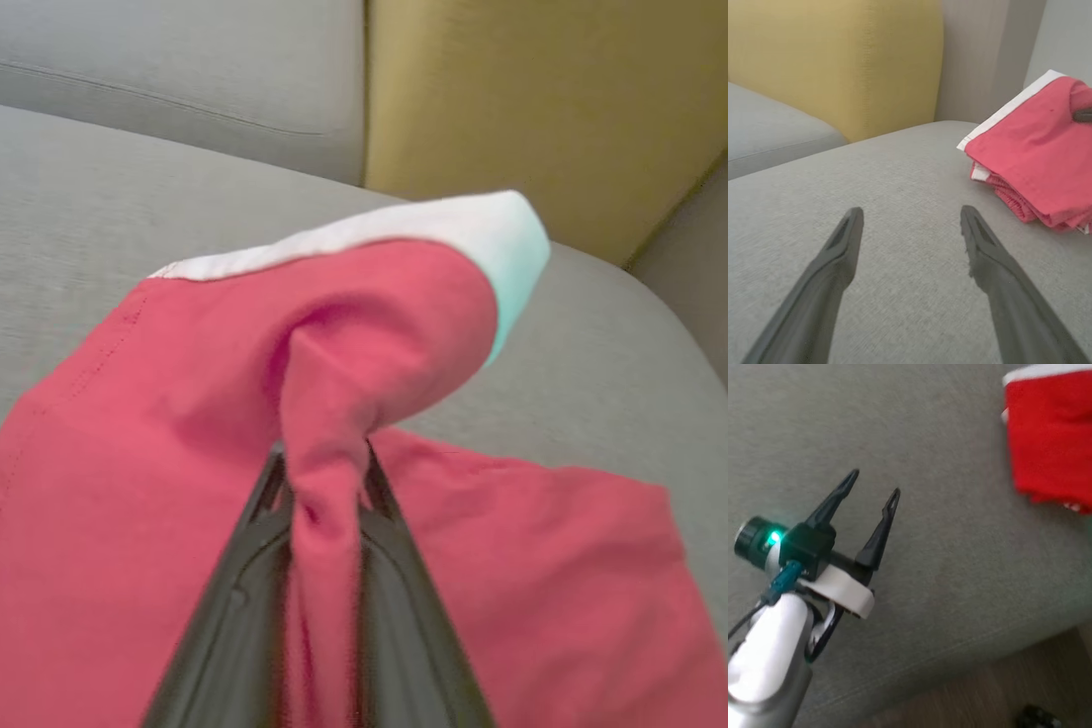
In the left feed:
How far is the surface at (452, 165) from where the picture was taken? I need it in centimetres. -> ~50 cm
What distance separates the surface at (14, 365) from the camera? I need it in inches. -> ~9 in
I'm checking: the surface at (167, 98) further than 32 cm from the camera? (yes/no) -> Yes
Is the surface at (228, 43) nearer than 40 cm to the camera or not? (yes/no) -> No
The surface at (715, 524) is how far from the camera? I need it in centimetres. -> ~32 cm
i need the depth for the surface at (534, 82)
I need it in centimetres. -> ~44 cm
